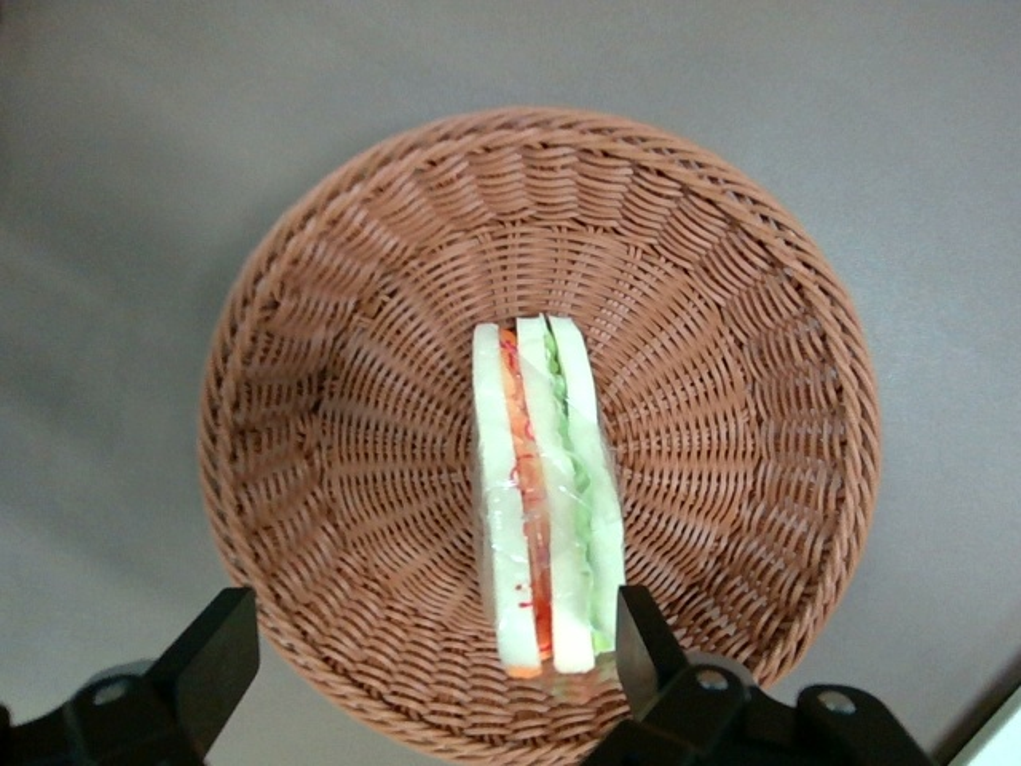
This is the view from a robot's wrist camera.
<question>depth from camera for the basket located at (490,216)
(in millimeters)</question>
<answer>286mm</answer>
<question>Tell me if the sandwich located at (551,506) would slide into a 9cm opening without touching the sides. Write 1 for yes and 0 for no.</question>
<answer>1</answer>
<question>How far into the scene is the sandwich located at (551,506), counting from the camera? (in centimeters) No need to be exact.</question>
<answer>22cm</answer>
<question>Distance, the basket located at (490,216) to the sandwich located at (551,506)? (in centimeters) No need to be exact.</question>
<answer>14cm</answer>
